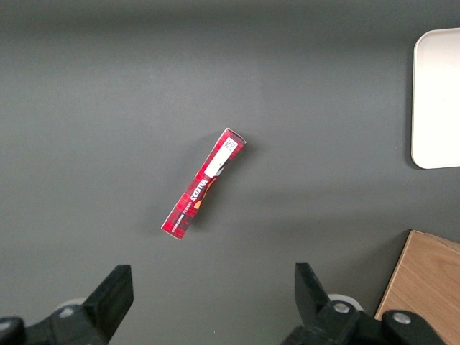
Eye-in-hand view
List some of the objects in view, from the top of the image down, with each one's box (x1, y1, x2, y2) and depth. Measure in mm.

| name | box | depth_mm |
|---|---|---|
| white plastic tray | [412, 28, 460, 169] | 560 |
| red plaid box | [162, 128, 246, 239] | 467 |

